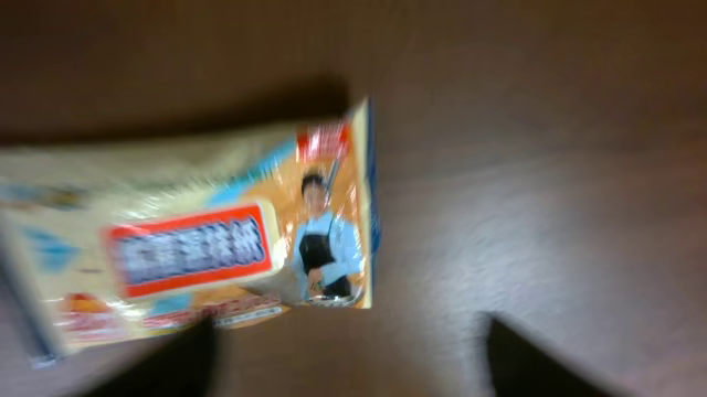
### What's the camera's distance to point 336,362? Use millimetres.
283 mm

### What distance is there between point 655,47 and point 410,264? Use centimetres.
22.8 cm

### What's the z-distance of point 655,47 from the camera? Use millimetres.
247 mm

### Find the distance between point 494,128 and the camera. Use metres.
0.246 m

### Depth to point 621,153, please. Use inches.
10.5 in

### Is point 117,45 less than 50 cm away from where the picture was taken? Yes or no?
yes

